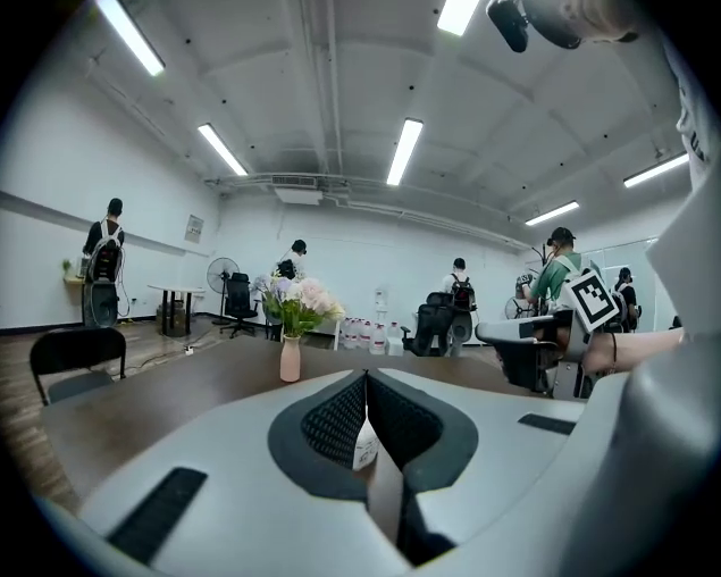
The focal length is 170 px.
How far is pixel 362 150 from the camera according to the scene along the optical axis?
97.73 inches

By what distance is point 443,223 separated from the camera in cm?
313.1

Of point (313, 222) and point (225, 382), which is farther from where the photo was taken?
point (313, 222)

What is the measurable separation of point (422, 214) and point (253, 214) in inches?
141.63

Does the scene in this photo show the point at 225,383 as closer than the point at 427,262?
Yes

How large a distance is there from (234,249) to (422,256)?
4.12 metres

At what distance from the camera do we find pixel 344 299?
11.057 feet

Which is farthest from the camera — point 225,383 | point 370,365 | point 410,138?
point 410,138

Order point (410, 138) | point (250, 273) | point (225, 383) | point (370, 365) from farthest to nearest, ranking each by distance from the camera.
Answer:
point (250, 273) → point (410, 138) → point (370, 365) → point (225, 383)

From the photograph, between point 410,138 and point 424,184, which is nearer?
point 410,138

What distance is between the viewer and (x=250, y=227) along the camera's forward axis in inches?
129.57

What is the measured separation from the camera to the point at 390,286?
3.44 m

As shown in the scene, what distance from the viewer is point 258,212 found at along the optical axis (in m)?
3.32

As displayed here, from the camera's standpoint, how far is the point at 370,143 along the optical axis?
231.5 cm

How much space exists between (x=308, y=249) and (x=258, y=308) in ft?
5.09

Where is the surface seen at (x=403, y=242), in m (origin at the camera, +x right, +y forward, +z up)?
(0.917, 3.519, 0.979)

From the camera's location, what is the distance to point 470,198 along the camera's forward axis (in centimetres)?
338.0

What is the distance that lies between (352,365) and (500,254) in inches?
194.71

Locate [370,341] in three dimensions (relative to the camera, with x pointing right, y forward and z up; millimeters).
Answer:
(170, 2803, -886)

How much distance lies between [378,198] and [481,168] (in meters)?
2.17

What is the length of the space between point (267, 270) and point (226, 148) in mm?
2303

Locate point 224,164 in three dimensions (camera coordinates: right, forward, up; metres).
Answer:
(-2.570, 2.291, 2.332)

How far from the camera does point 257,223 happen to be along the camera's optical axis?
3.31 m
